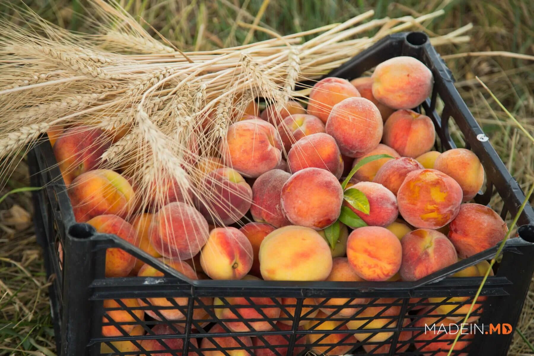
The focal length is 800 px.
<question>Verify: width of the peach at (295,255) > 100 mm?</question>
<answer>No.</answer>
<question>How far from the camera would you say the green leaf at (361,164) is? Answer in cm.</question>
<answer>90.3 cm.</answer>
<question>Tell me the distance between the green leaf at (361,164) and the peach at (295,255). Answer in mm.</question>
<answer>149 mm.</answer>
